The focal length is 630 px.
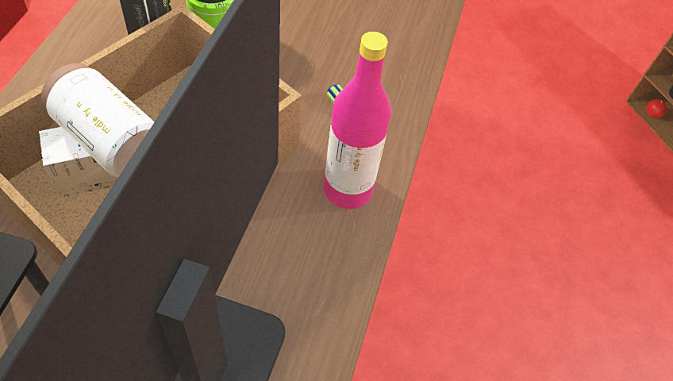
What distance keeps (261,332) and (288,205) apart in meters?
0.21

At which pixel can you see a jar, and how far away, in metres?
(95, 115), 0.800 metres

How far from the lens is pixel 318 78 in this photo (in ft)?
3.58

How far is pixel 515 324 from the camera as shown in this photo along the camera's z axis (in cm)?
175.3

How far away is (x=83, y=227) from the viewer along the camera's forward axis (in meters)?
0.89

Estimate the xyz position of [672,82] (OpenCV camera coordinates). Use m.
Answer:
(1.135, -0.363, 2.139)

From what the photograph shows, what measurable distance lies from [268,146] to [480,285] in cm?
120.2

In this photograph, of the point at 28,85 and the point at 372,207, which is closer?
the point at 372,207

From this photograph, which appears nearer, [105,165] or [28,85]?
[105,165]

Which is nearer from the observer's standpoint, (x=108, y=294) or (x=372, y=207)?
(x=108, y=294)

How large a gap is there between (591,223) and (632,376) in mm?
477

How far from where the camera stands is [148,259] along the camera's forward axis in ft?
1.61

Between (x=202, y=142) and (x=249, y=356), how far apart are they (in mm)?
370

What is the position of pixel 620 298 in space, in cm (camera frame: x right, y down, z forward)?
(81.7, 31.2, 182.4)

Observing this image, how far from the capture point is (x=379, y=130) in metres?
0.81

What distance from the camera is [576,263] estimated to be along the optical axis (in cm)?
187.7

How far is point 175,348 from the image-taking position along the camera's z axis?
61.2cm

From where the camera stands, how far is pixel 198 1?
1037 millimetres

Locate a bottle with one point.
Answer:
(358, 129)
